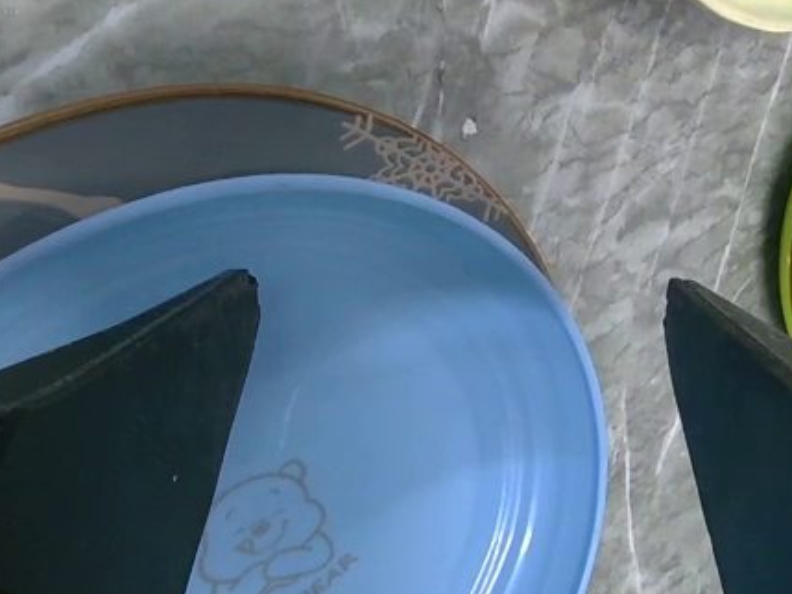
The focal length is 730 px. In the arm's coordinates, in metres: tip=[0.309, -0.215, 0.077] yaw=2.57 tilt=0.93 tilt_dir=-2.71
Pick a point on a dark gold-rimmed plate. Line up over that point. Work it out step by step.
Dark gold-rimmed plate: at (0, 190)
Going straight down, the gripper lands at: (373, 257)
Offset right in the image ≈ -0.077 m
Offset up in the image ≈ 0.020 m
Image right, in the arm's axes = (cos(yaw), sin(yaw)) = (cos(2.57), sin(2.57)) = (-0.841, 0.541)
Image up, in the arm's axes = (-sin(yaw), cos(yaw)) = (-0.541, -0.841)
Move = offset right × image right + offset up × image up = -0.077 × (-0.841, 0.541) + 0.020 × (-0.541, -0.841) = (0.054, -0.058) m
New position = tip + move = (0.309, -0.215) + (0.054, -0.058) = (0.363, -0.273) m
Distance to move = √(0.054² + (-0.058)²) = 0.079 m
Lined up before moving (within 0.02 m)? 0.079 ≥ 0.02, so no
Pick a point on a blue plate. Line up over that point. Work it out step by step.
Blue plate: at (410, 495)
Going straight down, the gripper lands at: (373, 257)
Offset right in the image ≈ 0.016 m
Offset up in the image ≈ -0.075 m
Image right, in the arm's axes = (cos(yaw), sin(yaw)) = (cos(2.57), sin(2.57)) = (-0.841, 0.541)
Image up, in the arm's axes = (-sin(yaw), cos(yaw)) = (-0.541, -0.841)
Move = offset right × image right + offset up × image up = 0.016 × (-0.841, 0.541) + (-0.075) × (-0.541, -0.841) = (0.027, 0.072) m
New position = tip + move = (0.309, -0.215) + (0.027, 0.072) = (0.336, -0.143) m
Distance to move = √(0.027² + 0.072²) = 0.077 m
Lined up before moving (within 0.02 m)? 0.077 ≥ 0.02, so no
